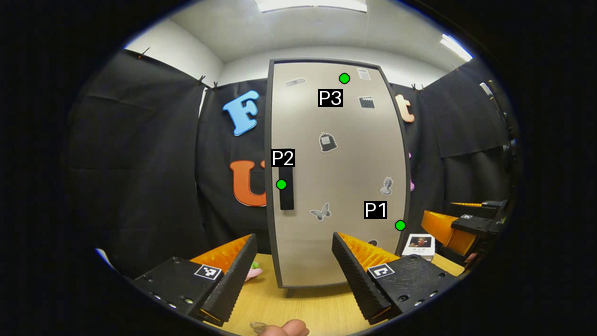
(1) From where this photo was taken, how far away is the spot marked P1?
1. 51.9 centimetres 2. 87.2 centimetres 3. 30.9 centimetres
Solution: 3
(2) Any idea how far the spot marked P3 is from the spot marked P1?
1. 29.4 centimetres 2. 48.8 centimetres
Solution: 2
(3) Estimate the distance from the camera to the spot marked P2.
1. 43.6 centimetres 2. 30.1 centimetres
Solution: 2
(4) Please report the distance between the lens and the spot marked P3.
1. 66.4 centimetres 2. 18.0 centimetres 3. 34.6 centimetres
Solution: 3
